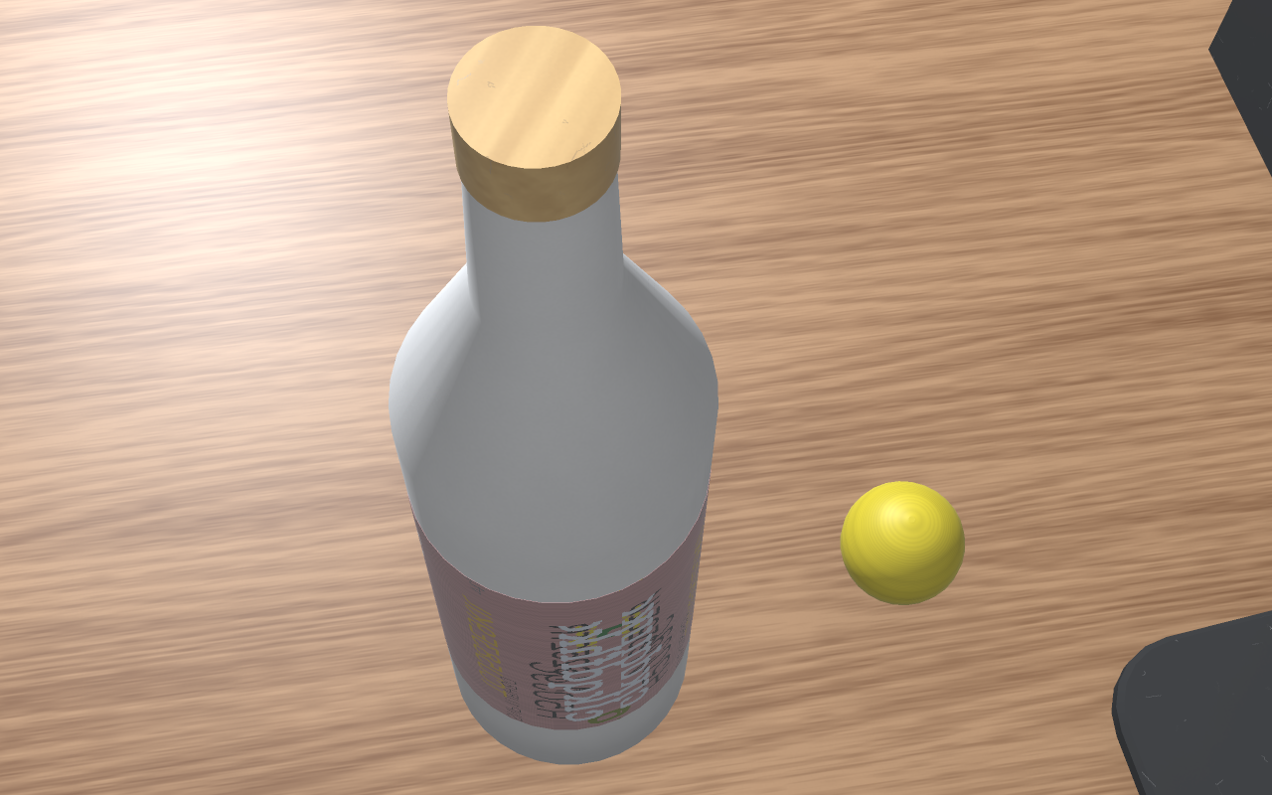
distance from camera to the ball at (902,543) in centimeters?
~55.0 cm
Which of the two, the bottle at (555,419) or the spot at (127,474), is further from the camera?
the spot at (127,474)
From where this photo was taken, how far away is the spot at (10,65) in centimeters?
~67.4 cm
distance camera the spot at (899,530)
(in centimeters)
~55.1 cm
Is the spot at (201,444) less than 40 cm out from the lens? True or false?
false
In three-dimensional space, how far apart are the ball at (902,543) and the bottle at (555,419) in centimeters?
~21.4 cm
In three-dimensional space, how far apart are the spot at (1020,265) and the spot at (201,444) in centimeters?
~29.7 cm
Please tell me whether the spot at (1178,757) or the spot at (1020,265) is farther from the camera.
the spot at (1020,265)
